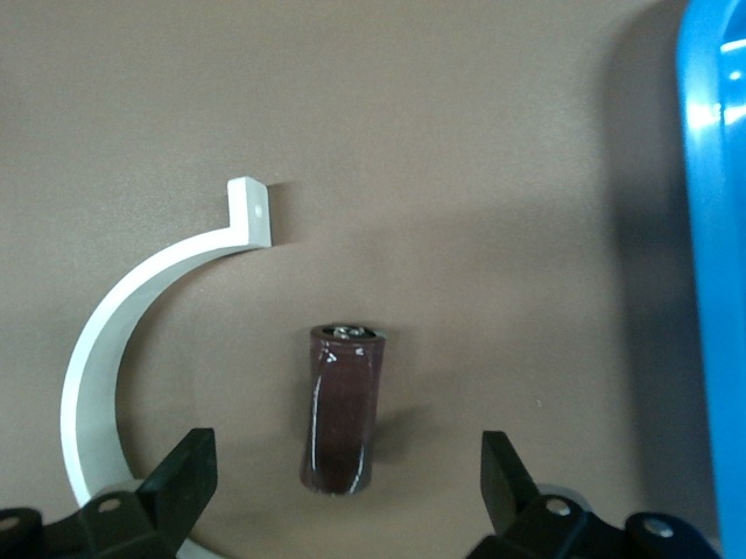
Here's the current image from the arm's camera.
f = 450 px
Would a leftward sideways sweep of the gripper, in the camera's view, be the direction that could clip the white curved bracket?
Yes
Numbering the items starting from the image's left edge, which gets number 1, the white curved bracket or the brown cylindrical electrolytic capacitor?
The white curved bracket
